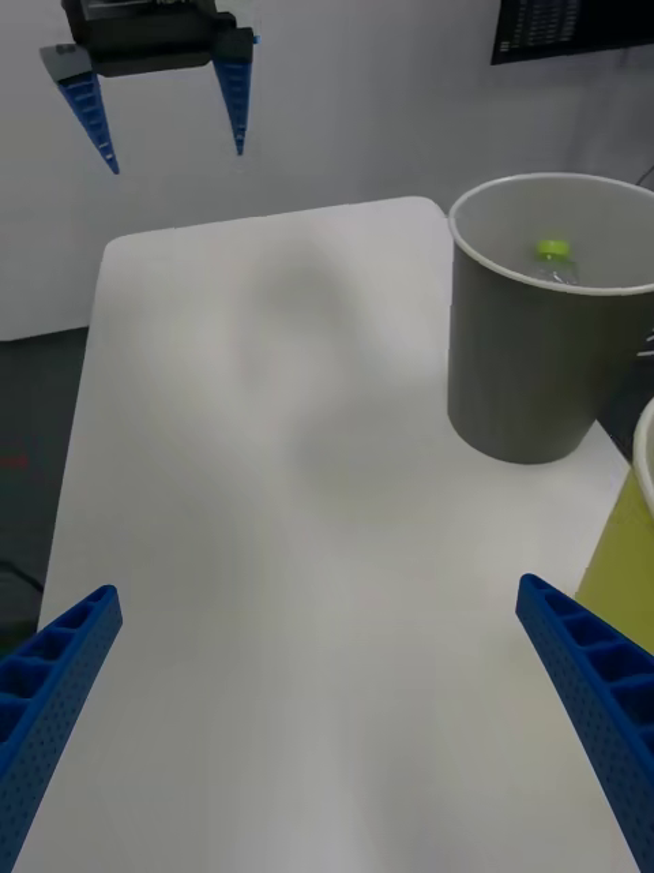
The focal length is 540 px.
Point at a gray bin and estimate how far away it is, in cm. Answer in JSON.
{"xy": [523, 353], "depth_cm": 45.5}
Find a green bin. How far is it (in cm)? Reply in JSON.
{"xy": [630, 546], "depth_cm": 30.1}
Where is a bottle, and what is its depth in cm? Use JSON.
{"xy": [551, 253], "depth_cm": 54.1}
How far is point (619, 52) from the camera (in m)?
1.688
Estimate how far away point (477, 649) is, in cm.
44.6
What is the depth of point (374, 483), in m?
0.568
